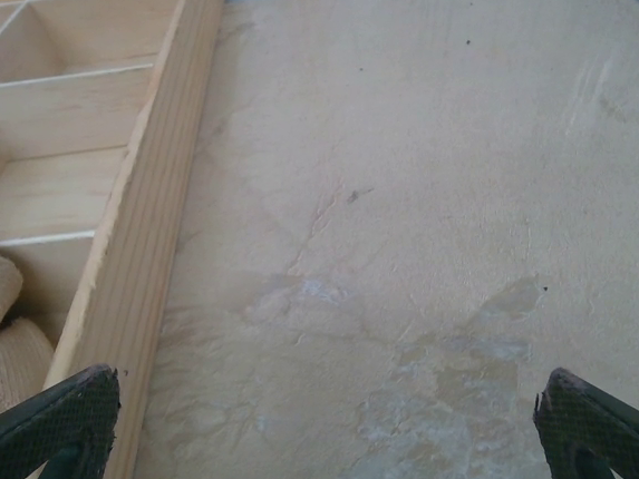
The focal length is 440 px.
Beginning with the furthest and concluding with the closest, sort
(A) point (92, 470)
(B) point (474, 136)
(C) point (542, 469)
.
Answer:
(B) point (474, 136)
(C) point (542, 469)
(A) point (92, 470)

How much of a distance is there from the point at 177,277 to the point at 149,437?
0.069m

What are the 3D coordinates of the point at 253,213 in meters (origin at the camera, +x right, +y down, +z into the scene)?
(-0.032, -0.013, 0.218)

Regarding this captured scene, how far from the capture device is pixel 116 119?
0.240 meters

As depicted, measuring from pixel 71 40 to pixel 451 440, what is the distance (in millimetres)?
341

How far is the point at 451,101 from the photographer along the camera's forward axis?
10.07 inches

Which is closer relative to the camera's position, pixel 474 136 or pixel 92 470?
pixel 92 470

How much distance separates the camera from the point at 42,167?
0.253 meters

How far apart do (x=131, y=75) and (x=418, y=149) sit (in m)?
0.152

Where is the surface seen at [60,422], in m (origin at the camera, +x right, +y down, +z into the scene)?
(-0.045, 0.032, 0.076)

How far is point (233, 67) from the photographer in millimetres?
309

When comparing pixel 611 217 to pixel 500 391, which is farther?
pixel 611 217

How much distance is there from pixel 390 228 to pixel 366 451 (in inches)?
3.80

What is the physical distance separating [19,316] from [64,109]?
0.118 m

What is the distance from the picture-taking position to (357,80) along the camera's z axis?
0.281 m

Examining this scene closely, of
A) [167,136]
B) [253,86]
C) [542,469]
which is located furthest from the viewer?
[253,86]

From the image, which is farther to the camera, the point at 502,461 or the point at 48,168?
the point at 48,168

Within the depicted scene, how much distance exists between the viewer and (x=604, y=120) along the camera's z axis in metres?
0.231

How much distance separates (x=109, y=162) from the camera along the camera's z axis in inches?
9.76

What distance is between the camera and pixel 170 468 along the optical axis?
14.8cm

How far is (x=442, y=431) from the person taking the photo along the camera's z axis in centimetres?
14.5

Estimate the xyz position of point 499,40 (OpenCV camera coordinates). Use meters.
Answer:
(0.120, -0.133, 0.292)

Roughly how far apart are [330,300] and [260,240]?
4.8 centimetres
